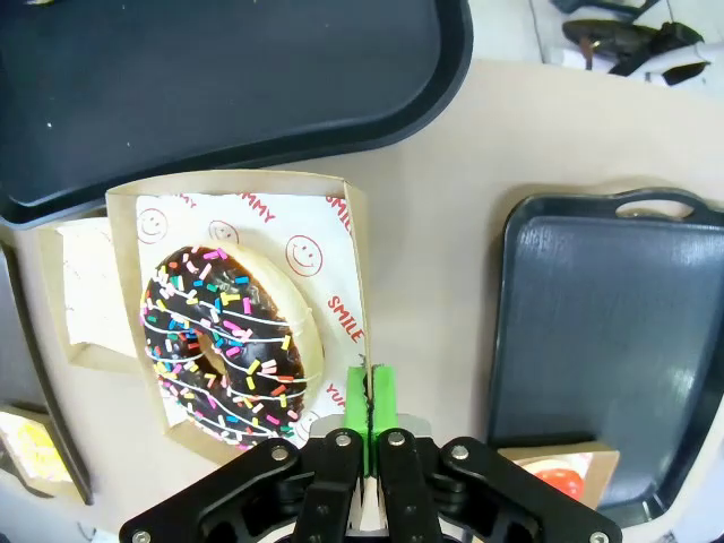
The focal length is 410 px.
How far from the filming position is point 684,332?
1.022ft

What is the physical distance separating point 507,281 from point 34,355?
0.510 m

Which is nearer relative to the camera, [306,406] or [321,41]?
[306,406]

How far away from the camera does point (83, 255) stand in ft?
1.097

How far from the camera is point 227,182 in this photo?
0.151 meters

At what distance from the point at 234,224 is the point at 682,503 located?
0.657 m

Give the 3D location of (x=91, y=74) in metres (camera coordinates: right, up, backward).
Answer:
(-0.248, 0.189, -0.281)

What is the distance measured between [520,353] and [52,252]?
45.8cm

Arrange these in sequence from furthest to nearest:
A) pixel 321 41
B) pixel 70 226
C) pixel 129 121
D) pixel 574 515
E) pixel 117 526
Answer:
pixel 117 526
pixel 70 226
pixel 129 121
pixel 321 41
pixel 574 515

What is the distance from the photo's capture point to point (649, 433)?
1.143 ft

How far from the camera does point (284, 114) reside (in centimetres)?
28.6

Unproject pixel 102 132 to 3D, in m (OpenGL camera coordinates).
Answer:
(-0.232, 0.132, -0.297)

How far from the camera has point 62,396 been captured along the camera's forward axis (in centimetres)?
39.3

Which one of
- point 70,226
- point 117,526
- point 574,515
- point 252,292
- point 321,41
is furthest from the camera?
point 117,526

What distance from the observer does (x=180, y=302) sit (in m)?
0.161

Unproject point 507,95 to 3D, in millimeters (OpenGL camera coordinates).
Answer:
(108, 139, -272)

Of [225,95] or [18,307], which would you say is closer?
[225,95]

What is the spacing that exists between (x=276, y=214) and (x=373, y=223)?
0.542 feet

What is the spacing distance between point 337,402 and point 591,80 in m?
0.297

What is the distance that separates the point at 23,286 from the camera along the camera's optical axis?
351 mm

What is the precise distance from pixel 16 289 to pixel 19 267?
2.5 cm

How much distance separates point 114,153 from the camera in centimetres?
30.2

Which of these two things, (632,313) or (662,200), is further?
(632,313)
